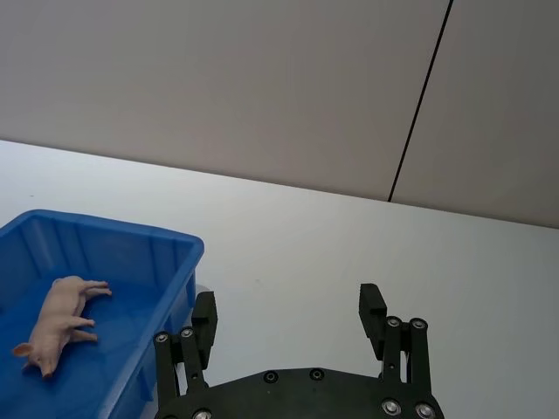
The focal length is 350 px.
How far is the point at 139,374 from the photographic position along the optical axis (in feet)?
0.772

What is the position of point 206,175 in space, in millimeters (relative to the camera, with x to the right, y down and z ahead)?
(-117, -56, 562)

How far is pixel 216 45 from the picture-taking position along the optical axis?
0.467 metres

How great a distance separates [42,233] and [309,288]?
0.278 m

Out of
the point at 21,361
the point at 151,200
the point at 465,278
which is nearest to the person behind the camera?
the point at 21,361

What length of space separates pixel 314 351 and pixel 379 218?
0.825 ft

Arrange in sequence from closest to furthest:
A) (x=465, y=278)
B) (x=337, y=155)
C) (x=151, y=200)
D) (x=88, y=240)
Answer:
(x=88, y=240)
(x=465, y=278)
(x=151, y=200)
(x=337, y=155)

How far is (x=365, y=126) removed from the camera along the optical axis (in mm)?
493

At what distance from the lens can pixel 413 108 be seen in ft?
1.536

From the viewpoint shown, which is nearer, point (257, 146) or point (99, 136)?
point (257, 146)

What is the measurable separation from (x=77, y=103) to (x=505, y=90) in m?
0.625

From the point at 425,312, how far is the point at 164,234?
283mm

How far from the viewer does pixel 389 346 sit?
0.461 ft

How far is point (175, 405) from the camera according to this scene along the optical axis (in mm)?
106

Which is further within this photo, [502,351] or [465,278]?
[465,278]

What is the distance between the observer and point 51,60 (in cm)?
51.7

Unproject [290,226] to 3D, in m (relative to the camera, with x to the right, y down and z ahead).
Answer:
(0.017, 0.023, 0.472)

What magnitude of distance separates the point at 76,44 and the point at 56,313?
407mm

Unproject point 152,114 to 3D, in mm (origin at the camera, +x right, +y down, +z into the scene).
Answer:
(-198, -151, 541)

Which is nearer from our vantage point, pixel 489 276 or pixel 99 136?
pixel 489 276

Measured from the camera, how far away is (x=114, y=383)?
204 mm

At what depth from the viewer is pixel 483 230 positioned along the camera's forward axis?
19.92 inches

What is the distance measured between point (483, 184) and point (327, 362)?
0.375 meters
